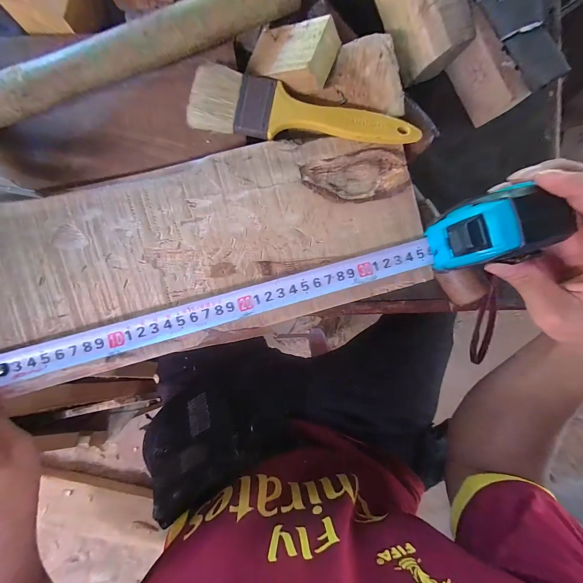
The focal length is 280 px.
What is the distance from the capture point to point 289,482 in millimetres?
298

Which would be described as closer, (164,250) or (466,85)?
(164,250)

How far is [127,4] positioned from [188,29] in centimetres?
7.8

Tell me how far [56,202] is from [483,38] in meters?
0.359

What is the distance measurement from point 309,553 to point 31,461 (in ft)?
0.764

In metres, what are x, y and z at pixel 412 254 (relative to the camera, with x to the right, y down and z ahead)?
(0.100, -0.030, 0.232)

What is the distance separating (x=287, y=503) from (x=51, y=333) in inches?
9.90

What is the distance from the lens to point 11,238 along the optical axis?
0.205 metres

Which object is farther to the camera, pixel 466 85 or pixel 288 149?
pixel 466 85

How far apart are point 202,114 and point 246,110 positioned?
34 millimetres

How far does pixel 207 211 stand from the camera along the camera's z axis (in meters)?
0.218

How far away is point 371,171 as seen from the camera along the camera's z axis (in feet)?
0.765

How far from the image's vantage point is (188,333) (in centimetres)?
21.4

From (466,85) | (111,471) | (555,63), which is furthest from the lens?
(111,471)

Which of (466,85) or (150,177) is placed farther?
(466,85)

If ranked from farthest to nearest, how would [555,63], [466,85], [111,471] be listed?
[111,471]
[466,85]
[555,63]

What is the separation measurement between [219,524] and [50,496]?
917mm

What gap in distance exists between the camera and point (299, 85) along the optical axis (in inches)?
8.53

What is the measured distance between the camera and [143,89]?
21.4 centimetres

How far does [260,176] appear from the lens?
22.1 cm

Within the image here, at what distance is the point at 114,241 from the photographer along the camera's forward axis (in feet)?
0.695

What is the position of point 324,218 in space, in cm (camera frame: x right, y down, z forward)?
(2.6, -5.9, 22.6)

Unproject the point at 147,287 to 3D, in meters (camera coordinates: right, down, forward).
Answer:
(-0.110, -0.003, 0.215)
